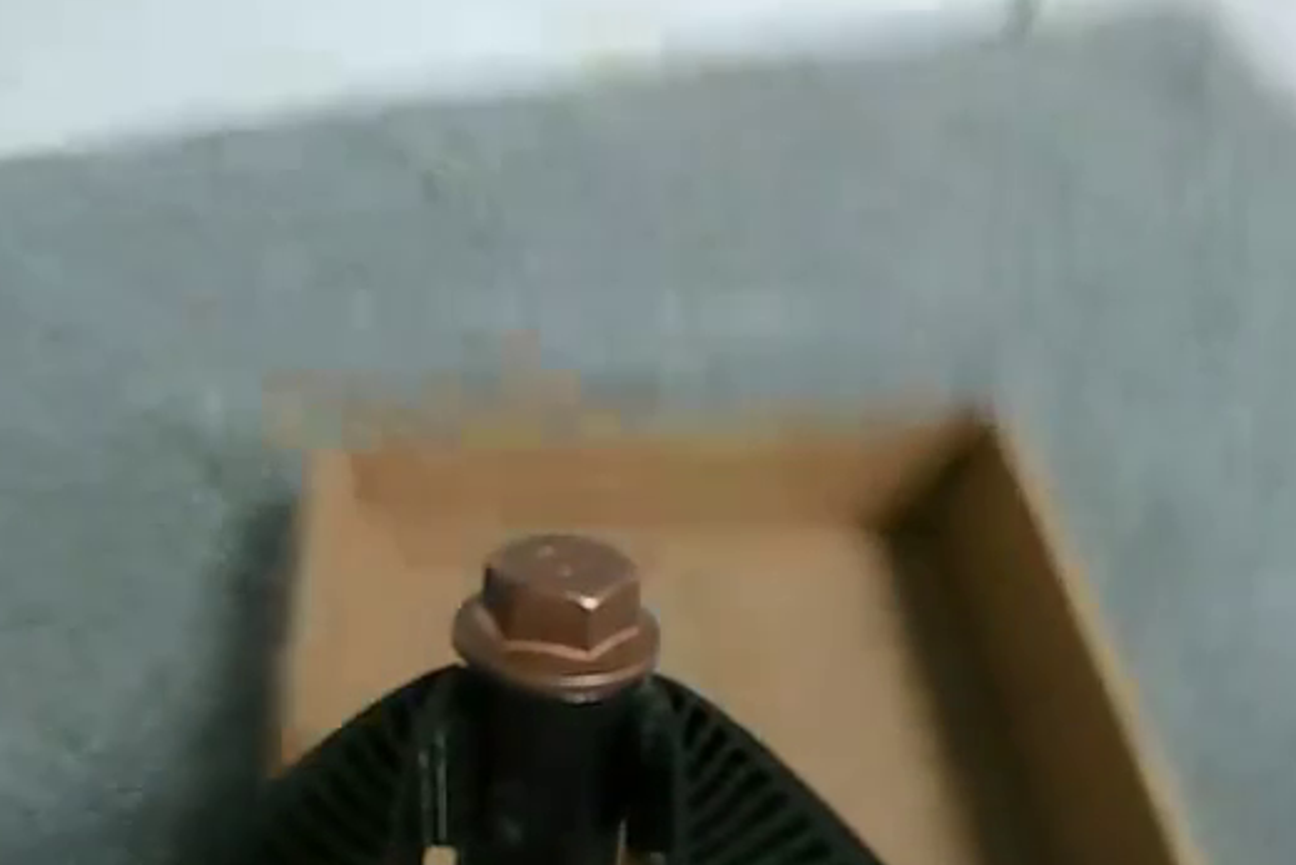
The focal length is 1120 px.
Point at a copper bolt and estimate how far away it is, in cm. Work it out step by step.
Location: (557, 619)
Opposite edges: (459, 614), (649, 614)
Apparent size = 649 - 459 = 190 px
Real size ≈ 2.0 cm
Depth = focal length × real size / apparent size = 1120 × 2.0 / 190 = 11.8 cm
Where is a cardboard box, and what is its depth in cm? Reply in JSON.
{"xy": [861, 587], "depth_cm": 26.7}
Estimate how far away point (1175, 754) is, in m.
0.243
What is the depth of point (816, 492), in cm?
26.2
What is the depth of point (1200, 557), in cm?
28.0
